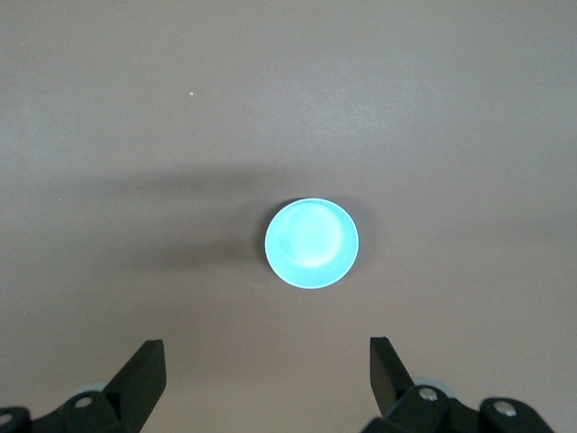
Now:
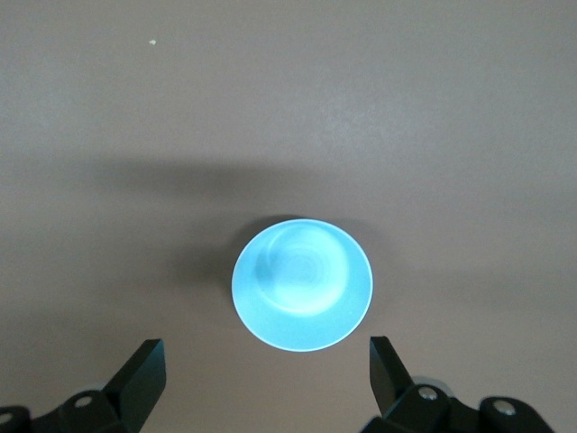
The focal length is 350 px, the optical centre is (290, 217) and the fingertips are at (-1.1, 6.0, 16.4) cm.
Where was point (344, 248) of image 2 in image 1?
[338, 216]
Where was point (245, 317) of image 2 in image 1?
[275, 269]
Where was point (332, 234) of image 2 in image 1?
[328, 208]
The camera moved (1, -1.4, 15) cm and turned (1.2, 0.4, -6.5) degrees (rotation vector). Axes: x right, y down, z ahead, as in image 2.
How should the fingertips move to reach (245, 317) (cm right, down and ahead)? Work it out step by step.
Match in image 1: (275, 269)
Lens distortion: small
Without the rotation = (275, 269) rotated by (-1.2, -0.4, 6.5) degrees = (266, 274)
Parallax in y = 274 − 317 = -43 px
Pixels from centre = 274 − 217 = 57 px
Depth = (focal length × move down − pixels from centre × move ahead) / parallax = (350 × (-1.4) − 57 × 15) / (-43) = (-490 − 855) / (-43) = -1345 / (-43) = 31.3 cm
Right of the camera = (x − centre x) × depth / focal length = (245 − 290) × 31.3 / 350 = -4.0 cm
Down from the camera = (y − centre y) × depth / focal length = (317 − 217) × 31.3 / 350 = 8.9 cm
From the fingertips = (right, down, depth) − fingertips = (-4.0, 8.9, 31.3) − (-1.1, 6.0, 16.4) = (-2.9, 2.9, 14.9) cm
Is that point where the fingertips would close? no
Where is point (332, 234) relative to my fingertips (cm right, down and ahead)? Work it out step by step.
Match in image 1: (328, 208)
Lens distortion: small, but there's too little parallax to triangulate reliably
Depth ≈ 32.7 cm
Right of the camera = (x − centre x) × depth / focal length = (332 − 290) × 32.7 / 350 = 3.9 cm
Down from the camera = (y − centre y) × depth / focal length = (234 − 217) × 32.7 / 350 = 1.6 cm
From the fingertips = (right, down, depth) − fingertips = (3.9, 1.6, 32.7) − (-1.1, 6.0, 16.4) = (5.0, -4.4, 16.3) cm
Is that point where the fingertips would close? no
